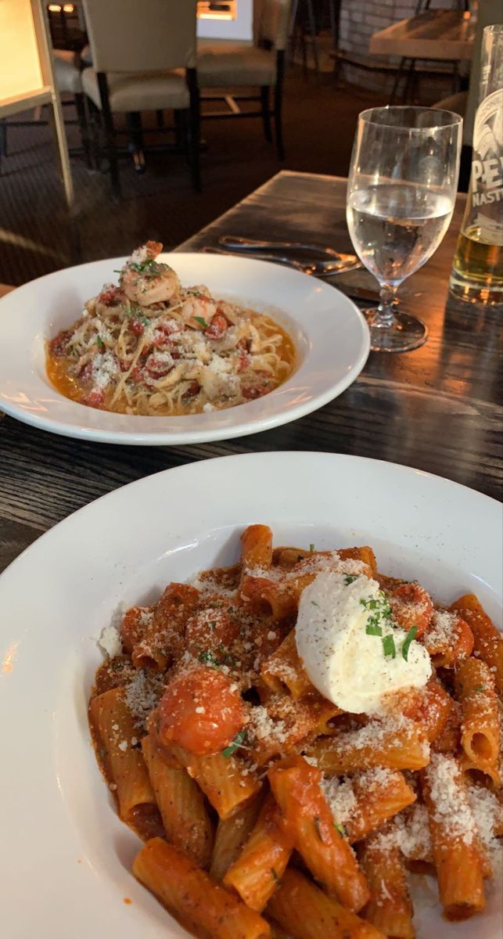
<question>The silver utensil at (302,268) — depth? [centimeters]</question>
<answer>80.6 centimeters</answer>
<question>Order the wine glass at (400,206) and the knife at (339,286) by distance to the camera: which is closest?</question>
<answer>the wine glass</answer>
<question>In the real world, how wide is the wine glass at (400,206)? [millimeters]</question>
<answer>71 millimeters</answer>
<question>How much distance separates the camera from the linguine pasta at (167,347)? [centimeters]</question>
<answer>66.8 centimeters</answer>
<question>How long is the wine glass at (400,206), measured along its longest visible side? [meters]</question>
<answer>0.163 meters</answer>
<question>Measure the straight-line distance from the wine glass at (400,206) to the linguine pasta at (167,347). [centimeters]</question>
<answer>18.3 centimeters</answer>
